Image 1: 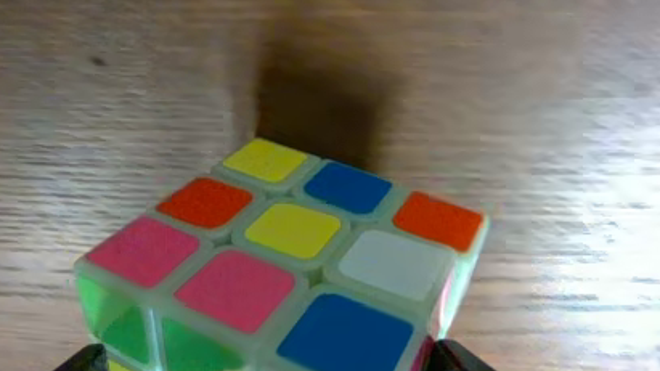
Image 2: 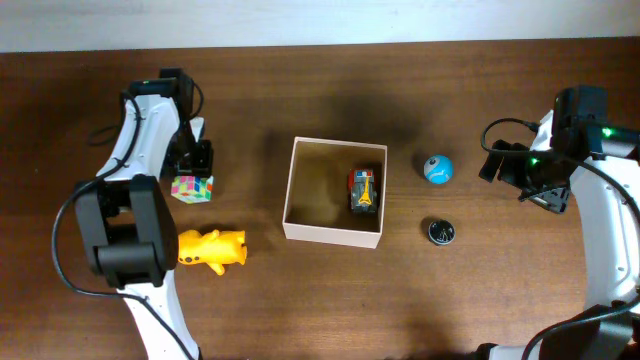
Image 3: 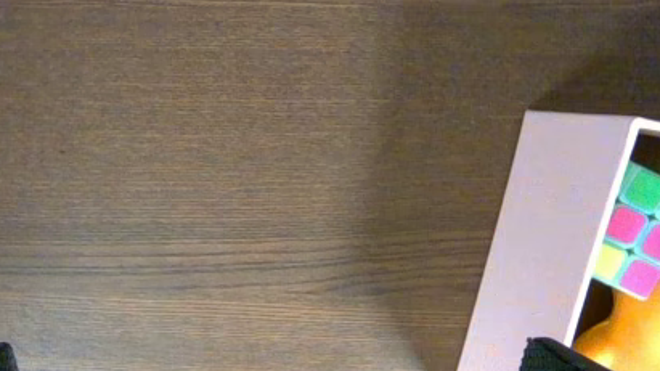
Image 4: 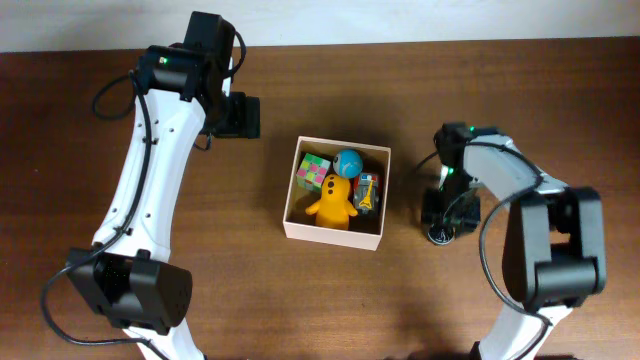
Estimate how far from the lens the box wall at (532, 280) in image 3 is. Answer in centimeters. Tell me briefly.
It's 25.9 cm away.
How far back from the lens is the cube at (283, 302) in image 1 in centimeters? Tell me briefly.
Estimated at 8.0 cm.
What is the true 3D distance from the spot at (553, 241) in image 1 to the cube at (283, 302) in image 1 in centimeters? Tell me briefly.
Somewhere around 8.9 cm.
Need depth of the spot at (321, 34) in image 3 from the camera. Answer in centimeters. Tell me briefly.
The spot at (321, 34) in image 3 sits about 29.7 cm away.
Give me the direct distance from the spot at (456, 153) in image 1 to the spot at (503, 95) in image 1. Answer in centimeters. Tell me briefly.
~1.7 cm
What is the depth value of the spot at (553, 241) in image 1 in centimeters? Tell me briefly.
Somewhere near 14.1 cm.
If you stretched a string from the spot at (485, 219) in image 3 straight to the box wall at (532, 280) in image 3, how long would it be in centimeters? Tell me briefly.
About 6.4 cm.
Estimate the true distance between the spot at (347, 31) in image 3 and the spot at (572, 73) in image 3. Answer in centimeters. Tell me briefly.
Around 12.8 cm.
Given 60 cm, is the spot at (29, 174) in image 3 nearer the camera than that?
yes
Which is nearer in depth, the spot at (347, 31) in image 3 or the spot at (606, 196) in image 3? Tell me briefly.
The spot at (606, 196) in image 3.
